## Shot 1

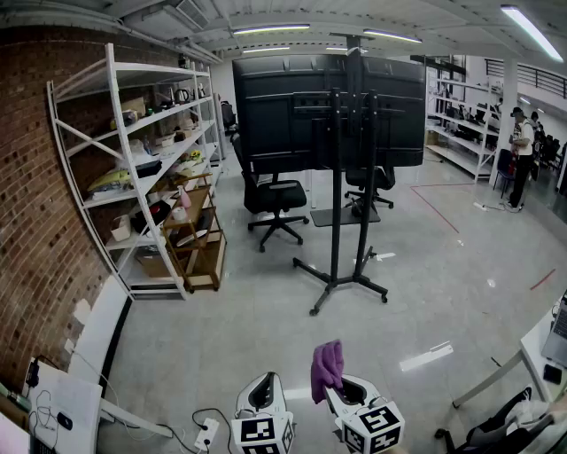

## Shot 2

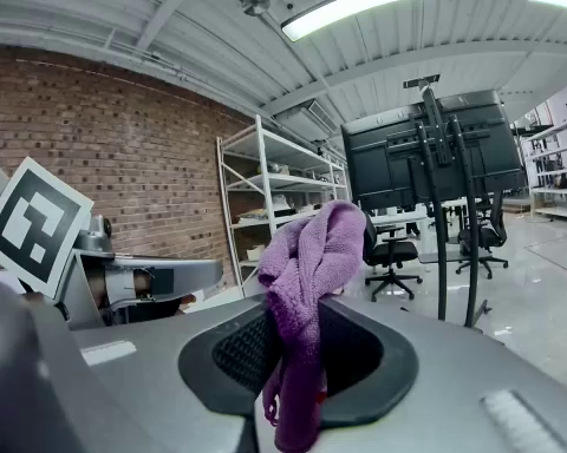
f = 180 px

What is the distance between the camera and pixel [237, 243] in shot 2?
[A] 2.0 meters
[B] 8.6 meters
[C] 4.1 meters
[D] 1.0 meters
A
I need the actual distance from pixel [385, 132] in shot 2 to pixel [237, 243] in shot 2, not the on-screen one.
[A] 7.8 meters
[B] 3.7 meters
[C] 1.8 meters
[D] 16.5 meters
C
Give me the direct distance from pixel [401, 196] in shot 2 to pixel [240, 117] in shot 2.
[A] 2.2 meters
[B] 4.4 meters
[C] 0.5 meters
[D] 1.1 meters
A
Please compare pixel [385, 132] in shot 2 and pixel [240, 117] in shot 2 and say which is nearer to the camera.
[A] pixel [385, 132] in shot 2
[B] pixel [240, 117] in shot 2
A
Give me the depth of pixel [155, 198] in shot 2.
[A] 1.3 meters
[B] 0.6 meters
A
